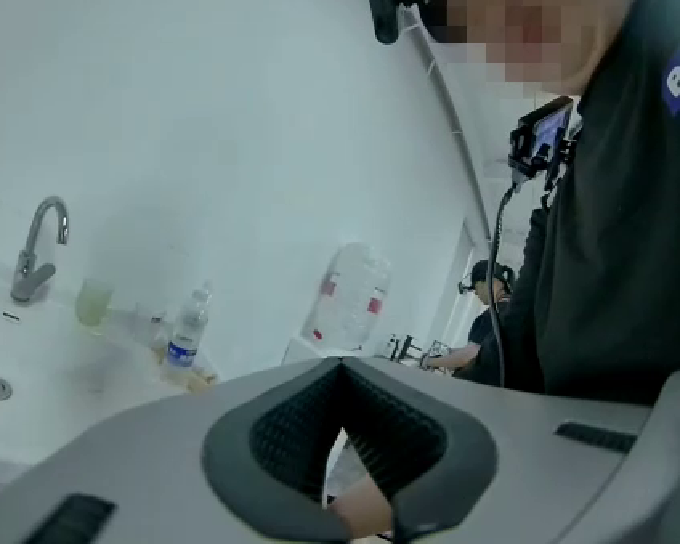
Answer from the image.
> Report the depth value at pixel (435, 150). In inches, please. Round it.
66 in.
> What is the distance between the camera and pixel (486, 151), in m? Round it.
2.12 m.
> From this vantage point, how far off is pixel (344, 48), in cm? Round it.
82 cm.
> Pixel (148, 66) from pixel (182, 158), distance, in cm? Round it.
28 cm.
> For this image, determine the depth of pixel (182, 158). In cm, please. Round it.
56 cm.
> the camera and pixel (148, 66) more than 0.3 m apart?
Yes.
